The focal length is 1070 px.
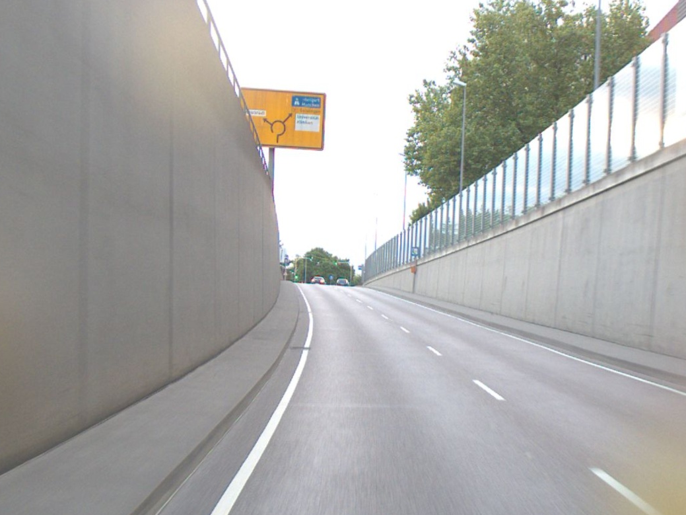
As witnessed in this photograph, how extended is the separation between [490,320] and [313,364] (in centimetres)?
2141

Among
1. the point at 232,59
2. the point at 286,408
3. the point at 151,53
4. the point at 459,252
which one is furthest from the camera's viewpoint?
the point at 459,252

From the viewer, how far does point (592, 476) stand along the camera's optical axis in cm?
915

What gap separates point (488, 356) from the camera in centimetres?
2546

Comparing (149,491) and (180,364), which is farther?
(180,364)

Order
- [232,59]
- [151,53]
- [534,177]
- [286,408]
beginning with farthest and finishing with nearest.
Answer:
[534,177] → [232,59] → [286,408] → [151,53]

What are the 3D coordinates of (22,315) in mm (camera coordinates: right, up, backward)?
(-2329, -404, -7911)

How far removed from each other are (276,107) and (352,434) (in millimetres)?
33536

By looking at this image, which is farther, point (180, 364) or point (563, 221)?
point (563, 221)

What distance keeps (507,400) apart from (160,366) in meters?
5.32

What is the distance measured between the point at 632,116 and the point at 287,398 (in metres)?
16.8

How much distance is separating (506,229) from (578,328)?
14.1 m

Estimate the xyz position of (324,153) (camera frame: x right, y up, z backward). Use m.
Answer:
(-0.75, 4.07, -44.21)

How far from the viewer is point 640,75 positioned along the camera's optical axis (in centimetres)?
2795

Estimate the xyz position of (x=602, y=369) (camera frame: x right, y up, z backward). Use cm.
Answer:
(550, -226, -2231)

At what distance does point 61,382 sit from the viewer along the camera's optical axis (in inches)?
353

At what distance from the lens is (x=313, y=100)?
4434cm

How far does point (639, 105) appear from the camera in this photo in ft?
92.1

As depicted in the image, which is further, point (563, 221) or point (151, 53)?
point (563, 221)

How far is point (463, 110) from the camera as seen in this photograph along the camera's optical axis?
72.2 m

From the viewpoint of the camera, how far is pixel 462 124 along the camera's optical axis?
72.0m

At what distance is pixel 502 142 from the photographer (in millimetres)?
70493

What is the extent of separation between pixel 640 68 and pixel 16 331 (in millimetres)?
23158
